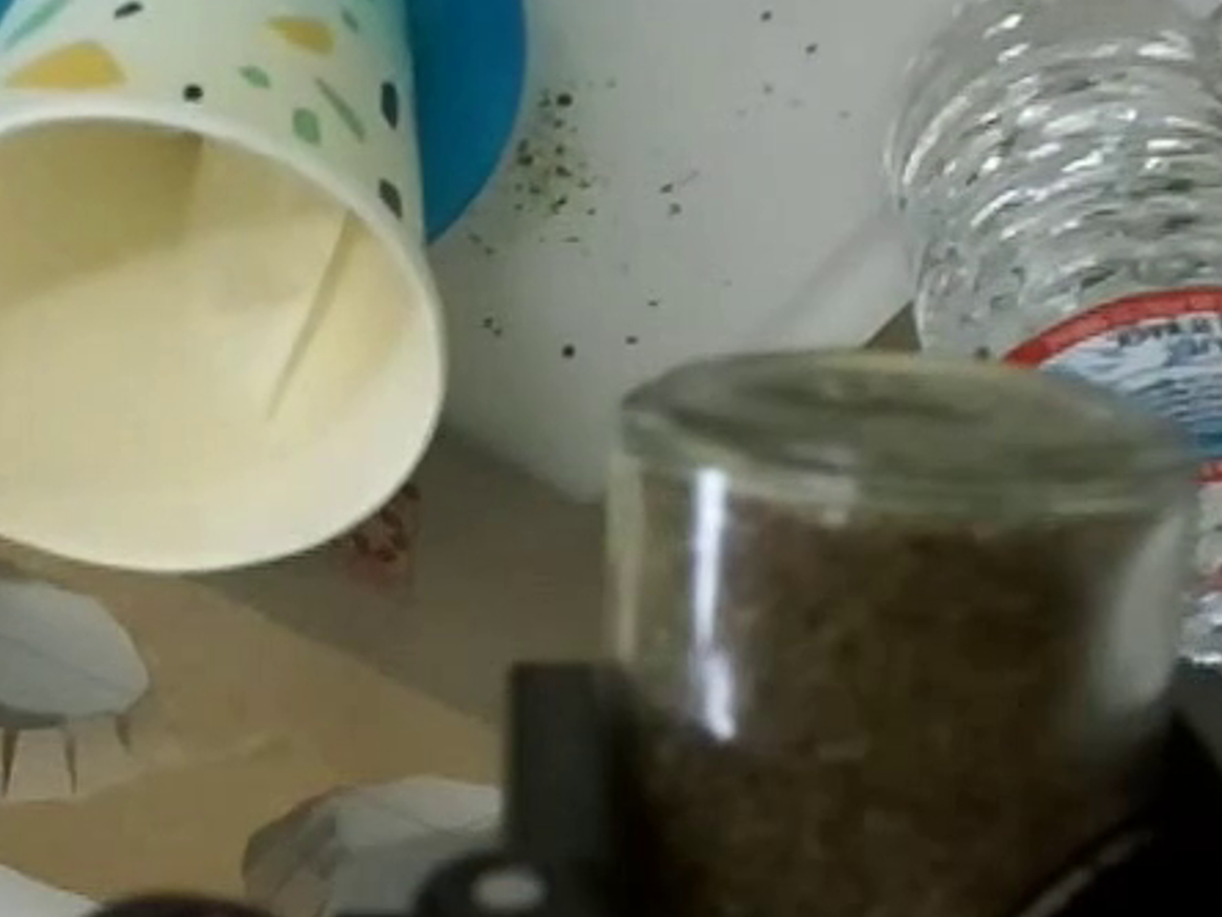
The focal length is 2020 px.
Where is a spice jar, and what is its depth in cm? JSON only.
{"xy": [901, 521], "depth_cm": 13.2}
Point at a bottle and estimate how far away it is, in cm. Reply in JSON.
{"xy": [1085, 169], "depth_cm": 31.3}
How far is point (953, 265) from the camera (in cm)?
32.5
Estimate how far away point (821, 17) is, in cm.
36.6
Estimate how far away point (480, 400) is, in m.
0.432
